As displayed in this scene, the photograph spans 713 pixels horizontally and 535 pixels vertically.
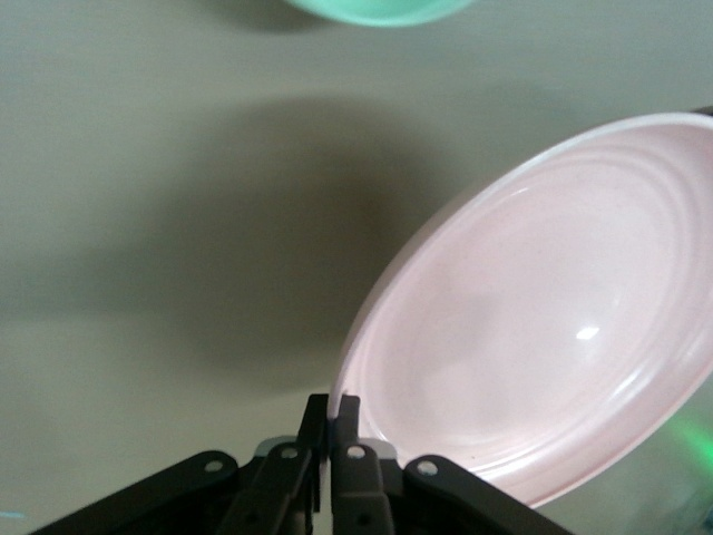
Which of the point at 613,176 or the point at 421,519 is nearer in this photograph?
the point at 421,519

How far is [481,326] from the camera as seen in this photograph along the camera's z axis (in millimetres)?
187

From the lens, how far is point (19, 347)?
0.243 m

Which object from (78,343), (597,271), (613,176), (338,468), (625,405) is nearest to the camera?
(338,468)

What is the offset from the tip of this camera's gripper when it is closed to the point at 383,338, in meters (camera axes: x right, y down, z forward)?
(0.020, -0.036, 0.010)

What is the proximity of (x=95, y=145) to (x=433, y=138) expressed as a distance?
18.3cm

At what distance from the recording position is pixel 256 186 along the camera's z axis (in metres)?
0.242

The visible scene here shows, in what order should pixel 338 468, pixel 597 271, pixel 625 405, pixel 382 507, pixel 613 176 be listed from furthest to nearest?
pixel 625 405
pixel 597 271
pixel 613 176
pixel 338 468
pixel 382 507

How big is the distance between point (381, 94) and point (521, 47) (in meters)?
0.090

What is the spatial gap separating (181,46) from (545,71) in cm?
20.8

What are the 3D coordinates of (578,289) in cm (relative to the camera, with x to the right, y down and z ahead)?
(9.6, 0.7, 18.9)

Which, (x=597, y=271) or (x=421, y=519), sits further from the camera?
(x=597, y=271)

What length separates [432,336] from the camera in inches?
7.19

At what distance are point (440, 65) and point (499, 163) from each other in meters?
0.078

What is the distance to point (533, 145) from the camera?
0.939ft

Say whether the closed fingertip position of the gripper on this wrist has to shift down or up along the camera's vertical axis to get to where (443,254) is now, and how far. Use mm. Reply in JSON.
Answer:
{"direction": "up", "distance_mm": 69}

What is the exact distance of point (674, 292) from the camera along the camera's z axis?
19.8 cm

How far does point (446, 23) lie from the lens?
0.759ft

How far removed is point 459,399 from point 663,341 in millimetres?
105

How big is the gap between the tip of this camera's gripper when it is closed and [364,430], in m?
0.030

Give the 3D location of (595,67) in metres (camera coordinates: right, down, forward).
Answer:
(0.150, -0.131, 0.273)

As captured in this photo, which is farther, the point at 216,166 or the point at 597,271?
the point at 216,166

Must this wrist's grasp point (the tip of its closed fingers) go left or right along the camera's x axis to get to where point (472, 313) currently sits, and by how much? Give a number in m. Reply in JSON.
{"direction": "right", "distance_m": 0.058}

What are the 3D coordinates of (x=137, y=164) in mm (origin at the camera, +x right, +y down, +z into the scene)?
(-113, -55, 218)

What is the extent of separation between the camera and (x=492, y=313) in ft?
0.608

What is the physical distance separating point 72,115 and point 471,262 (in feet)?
0.631

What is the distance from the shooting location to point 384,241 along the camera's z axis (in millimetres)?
286
